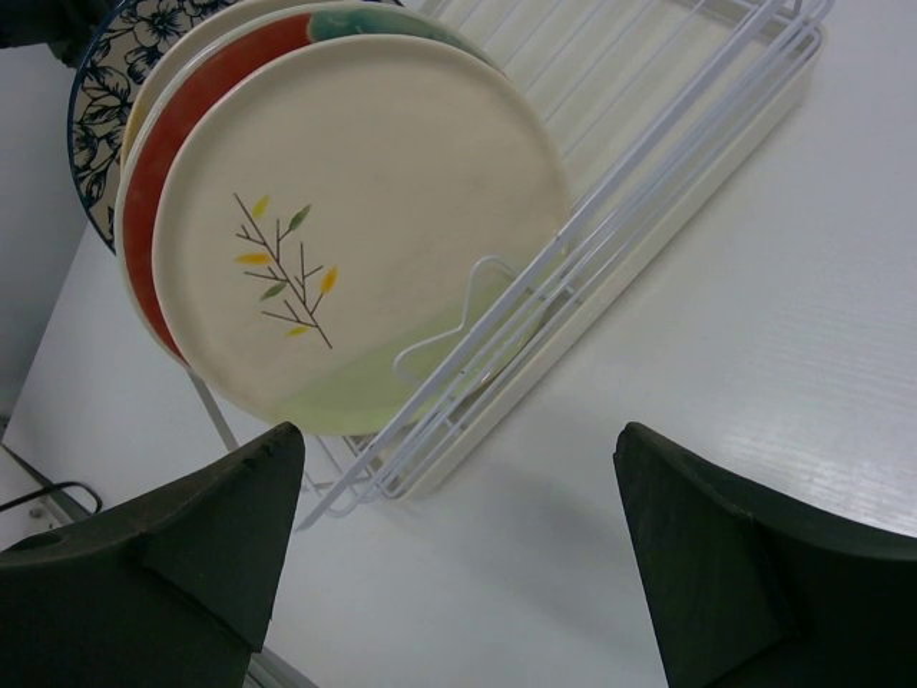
Current distance from fingertips to the cream plate at (x=338, y=194)?
Options: 24.5 cm | 15.1 cm | 39.7 cm | 64.2 cm
15.1 cm

left or right to line up w/ the dish rack at (x=656, y=93)?
Options: right | left
right

If we only count the gripper's forward direction, how far is the dish rack at (x=656, y=93) from the fingertips?
Options: 49.8 cm | 28.1 cm
28.1 cm

